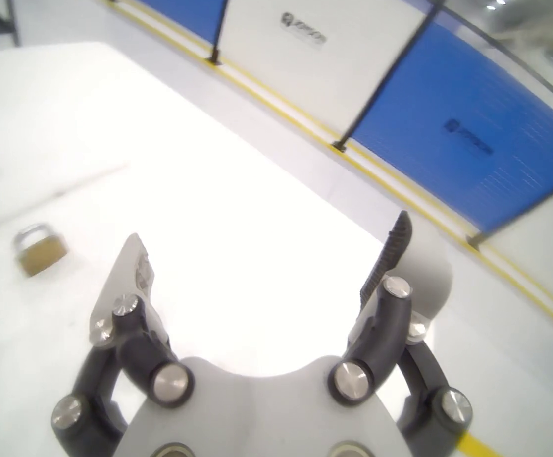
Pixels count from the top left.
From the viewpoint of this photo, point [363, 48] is 1.67 metres away.
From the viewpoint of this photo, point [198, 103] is 1.69 metres away.
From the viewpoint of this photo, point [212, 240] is 0.35 metres away.
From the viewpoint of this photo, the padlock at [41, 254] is 0.23 metres away.
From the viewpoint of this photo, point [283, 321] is 0.32 metres away.
